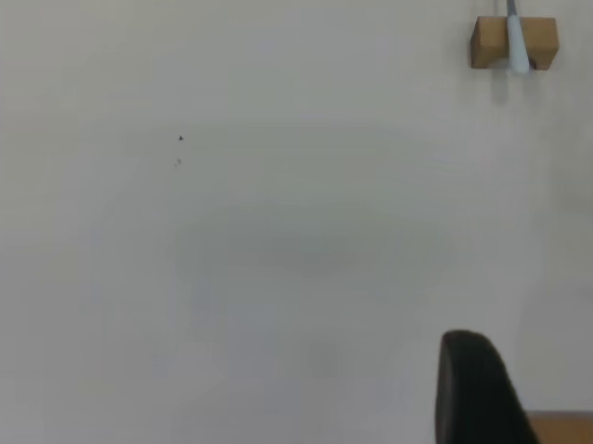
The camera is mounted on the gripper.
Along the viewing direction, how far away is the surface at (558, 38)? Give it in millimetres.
roughly 583 millimetres
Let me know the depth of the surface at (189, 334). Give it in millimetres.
roughly 484 millimetres
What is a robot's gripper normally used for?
Grasping and moving objects
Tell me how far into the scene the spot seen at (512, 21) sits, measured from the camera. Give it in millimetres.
roughly 544 millimetres
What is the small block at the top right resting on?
The block is resting on a pale, whitish surface.
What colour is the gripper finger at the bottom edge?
The gripper finger is black.
